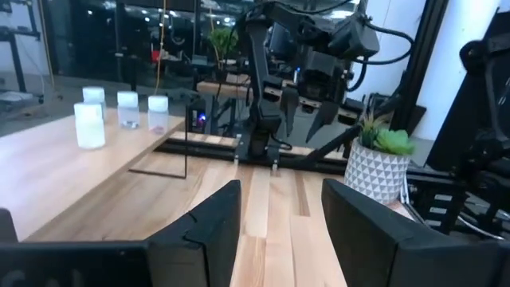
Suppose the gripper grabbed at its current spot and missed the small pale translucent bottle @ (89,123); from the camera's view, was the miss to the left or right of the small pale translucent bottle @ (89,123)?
right
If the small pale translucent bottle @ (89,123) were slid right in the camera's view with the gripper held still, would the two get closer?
yes
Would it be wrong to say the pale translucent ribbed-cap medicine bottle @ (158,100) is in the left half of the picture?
no
